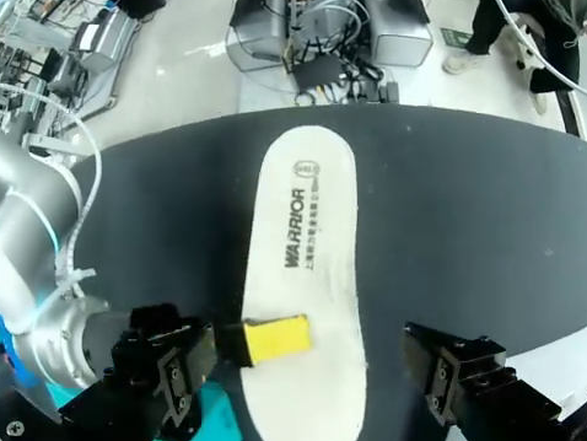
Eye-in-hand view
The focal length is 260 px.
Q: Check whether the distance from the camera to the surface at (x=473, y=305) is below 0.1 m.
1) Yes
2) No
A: 2)
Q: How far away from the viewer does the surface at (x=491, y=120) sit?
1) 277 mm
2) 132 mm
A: 1)
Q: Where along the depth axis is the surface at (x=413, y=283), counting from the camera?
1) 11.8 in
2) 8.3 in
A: 1)
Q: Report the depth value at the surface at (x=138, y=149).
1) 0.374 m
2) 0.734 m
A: 1)
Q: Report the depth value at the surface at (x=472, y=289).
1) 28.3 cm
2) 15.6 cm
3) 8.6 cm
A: 1)
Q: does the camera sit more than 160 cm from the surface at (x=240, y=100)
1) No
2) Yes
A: 1)
